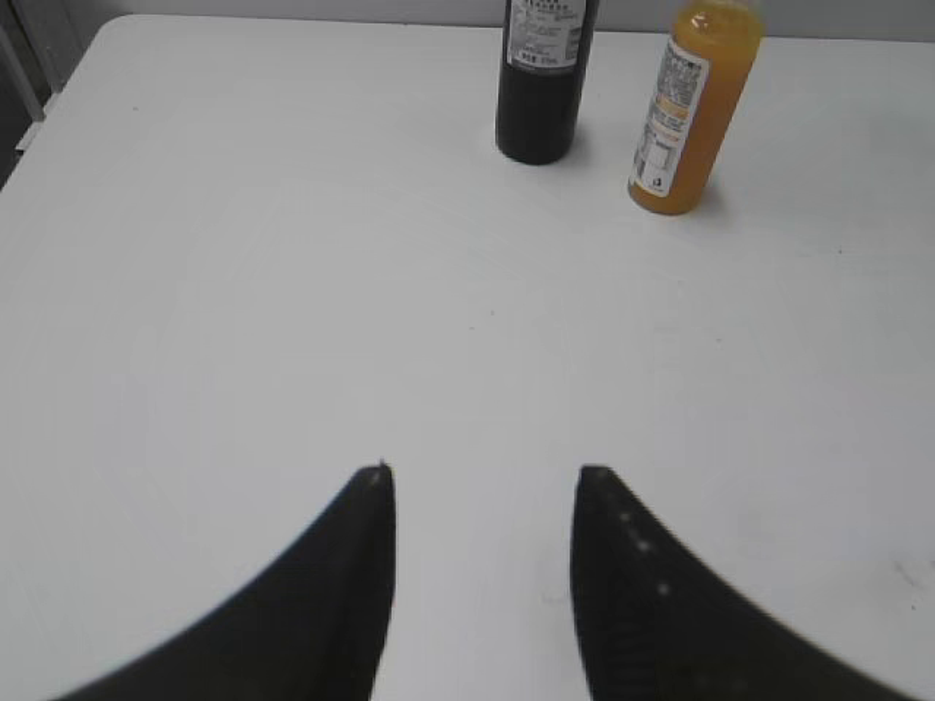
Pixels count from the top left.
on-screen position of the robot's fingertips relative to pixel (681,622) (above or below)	above
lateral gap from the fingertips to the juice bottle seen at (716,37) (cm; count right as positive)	13.7
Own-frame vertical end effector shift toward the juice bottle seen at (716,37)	up
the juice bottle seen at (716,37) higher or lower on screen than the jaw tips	higher
